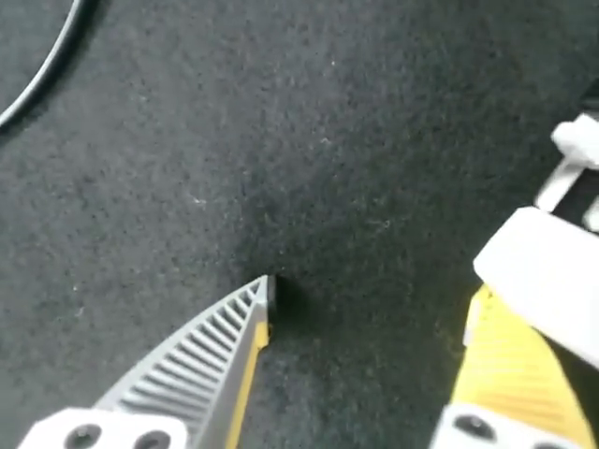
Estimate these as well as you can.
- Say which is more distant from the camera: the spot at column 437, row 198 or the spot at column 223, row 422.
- The farther one is the spot at column 437, row 198.
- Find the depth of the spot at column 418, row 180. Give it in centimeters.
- About 12.8 cm.
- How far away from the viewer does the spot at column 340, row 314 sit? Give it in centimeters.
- I'd say 13.6 cm.
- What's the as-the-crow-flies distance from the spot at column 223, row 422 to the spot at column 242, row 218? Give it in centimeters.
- Roughly 6.3 cm.
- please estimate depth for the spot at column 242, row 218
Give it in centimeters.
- Its depth is about 13.4 cm.
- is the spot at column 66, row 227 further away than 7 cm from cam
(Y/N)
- Y
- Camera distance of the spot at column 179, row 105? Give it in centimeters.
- It's roughly 13.2 cm from the lens.
